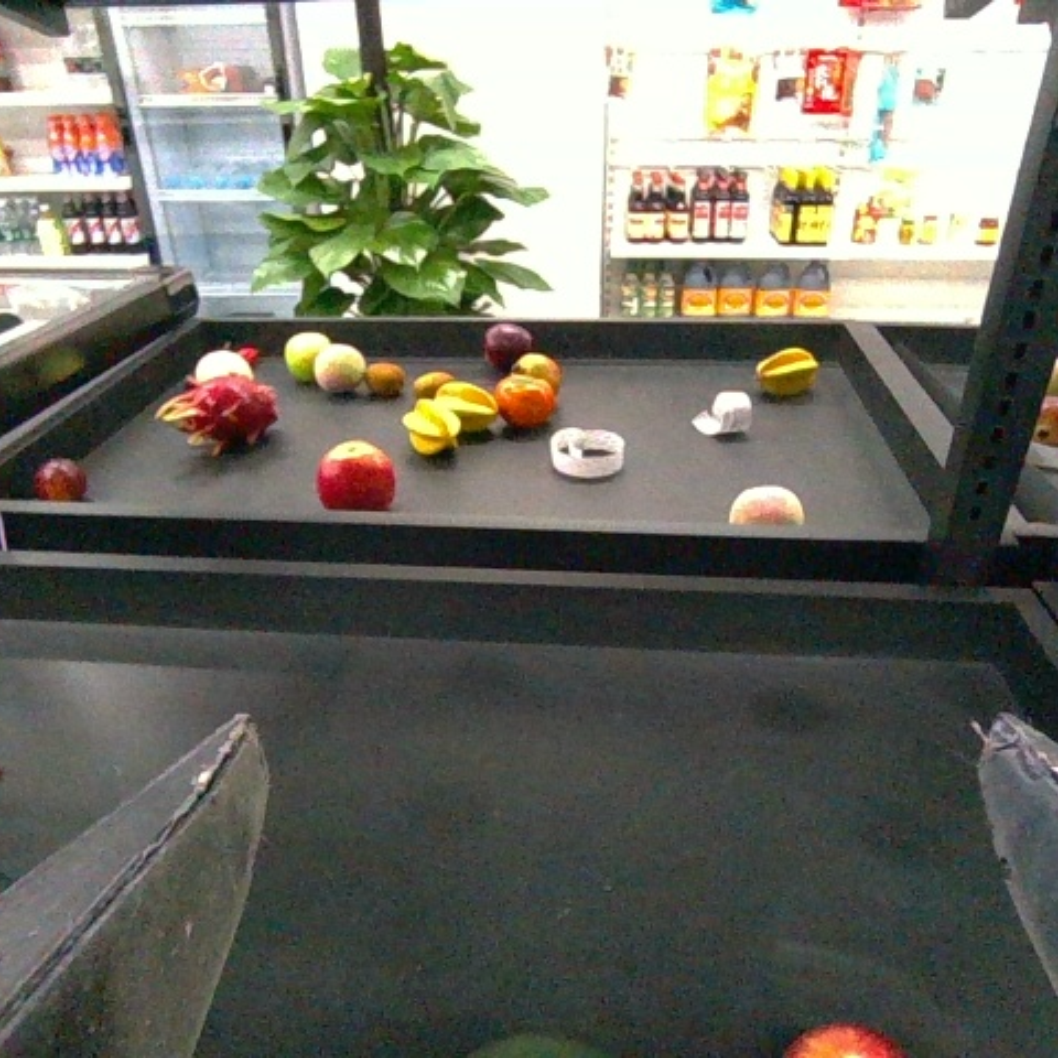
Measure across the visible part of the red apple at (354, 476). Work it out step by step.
Real size: about 9.0 cm
Opposite edges: (318, 476), (395, 476)
Size in pixels = 395 - 318 = 77 px
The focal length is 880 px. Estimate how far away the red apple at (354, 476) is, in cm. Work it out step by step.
Depth = focal length * real size / size in pixels = 880 * 9.0 / 77 = 102.9 cm
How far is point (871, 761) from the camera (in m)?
0.687
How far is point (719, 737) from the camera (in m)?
0.717
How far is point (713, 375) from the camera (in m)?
1.427
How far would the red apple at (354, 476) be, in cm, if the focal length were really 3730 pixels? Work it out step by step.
Depth = focal length * real size / size in pixels = 3730 * 9.0 / 77 = 436.0 cm
